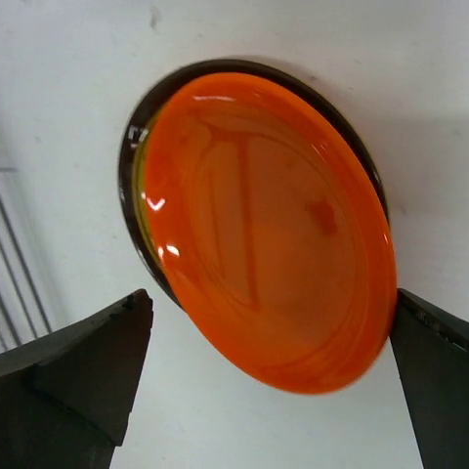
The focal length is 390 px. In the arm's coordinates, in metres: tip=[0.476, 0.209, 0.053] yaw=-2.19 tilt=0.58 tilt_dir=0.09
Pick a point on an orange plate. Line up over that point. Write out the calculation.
Orange plate: pixel (269, 229)
Where the gripper would land: (305, 250)
Offset right in the image ≈ -0.019 m
Offset up in the image ≈ 0.008 m
Image right, in the arm's axes = (cos(yaw), sin(yaw)) = (cos(-2.19), sin(-2.19)) = (-0.580, -0.814)
Image up, in the arm's axes = (-sin(yaw), cos(yaw)) = (0.814, -0.580)
Move = offset right * image right + offset up * image up = -0.019 * (-0.580, -0.814) + 0.008 * (0.814, -0.580) = (0.018, 0.011) m
New position = tip + move = (0.476, 0.209) + (0.018, 0.011) = (0.494, 0.220) m
Length of the move = sqrt(0.018^2 + 0.011^2) = 0.021 m
Already lined up (within 0.02 m)? 0.021 >= 0.02, so no
